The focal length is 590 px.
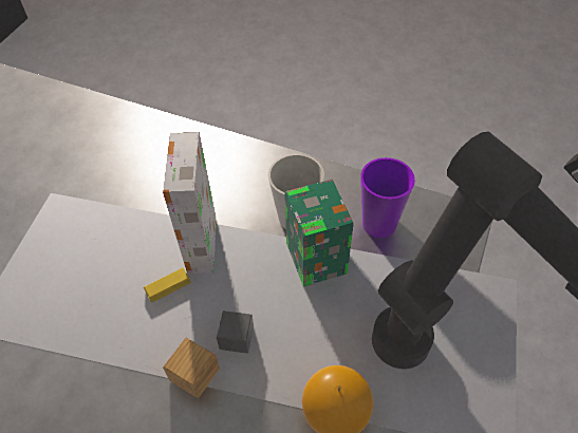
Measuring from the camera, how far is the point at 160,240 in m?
0.832

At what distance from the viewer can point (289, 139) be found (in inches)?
87.37

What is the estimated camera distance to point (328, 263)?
75.5 centimetres

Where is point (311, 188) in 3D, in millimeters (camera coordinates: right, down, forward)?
(28, -35, 731)

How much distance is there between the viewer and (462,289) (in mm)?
777

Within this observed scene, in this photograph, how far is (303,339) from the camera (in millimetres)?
739

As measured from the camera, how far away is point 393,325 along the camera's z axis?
2.209 ft

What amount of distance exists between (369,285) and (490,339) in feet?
0.544

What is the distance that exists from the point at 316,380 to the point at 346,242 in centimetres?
17.6

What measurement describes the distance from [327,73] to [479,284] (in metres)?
1.799

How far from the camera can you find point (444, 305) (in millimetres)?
616

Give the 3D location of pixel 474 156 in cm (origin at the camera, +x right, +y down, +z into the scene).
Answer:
(16.2, -5.2, 51.1)

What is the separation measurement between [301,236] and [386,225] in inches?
6.11

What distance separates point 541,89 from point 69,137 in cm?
200.5

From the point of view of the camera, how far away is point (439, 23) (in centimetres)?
263.0

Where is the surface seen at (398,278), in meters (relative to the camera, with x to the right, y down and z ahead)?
(0.117, 0.066, 0.626)

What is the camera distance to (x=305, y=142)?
221.1cm
